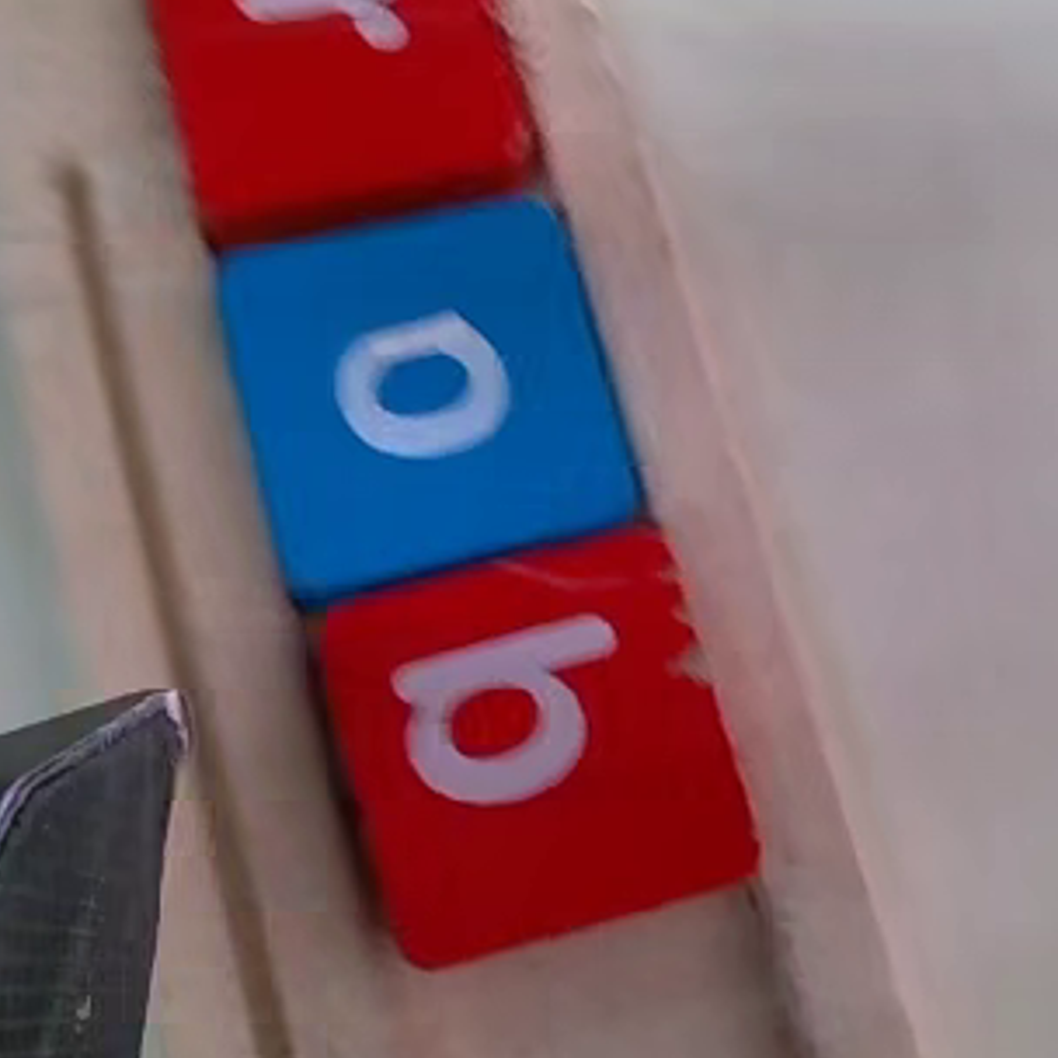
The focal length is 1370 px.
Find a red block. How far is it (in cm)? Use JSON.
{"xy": [530, 736], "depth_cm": 11.3}
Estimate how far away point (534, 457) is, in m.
0.119
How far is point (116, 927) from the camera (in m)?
0.085
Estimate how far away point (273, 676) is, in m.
0.115
